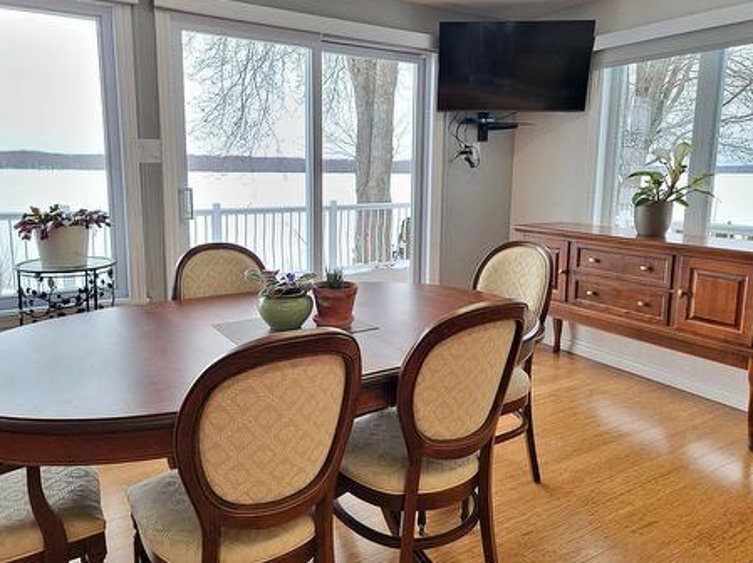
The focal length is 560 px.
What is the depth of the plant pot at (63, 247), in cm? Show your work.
Endpoints: (37, 247), (89, 247)
True span ≈ 24.4 cm
Apparent span = 89 − 37 = 52 px
Depth = focal length × true span / apparent span = 560 × 24.4 / 52 = 262.8 cm
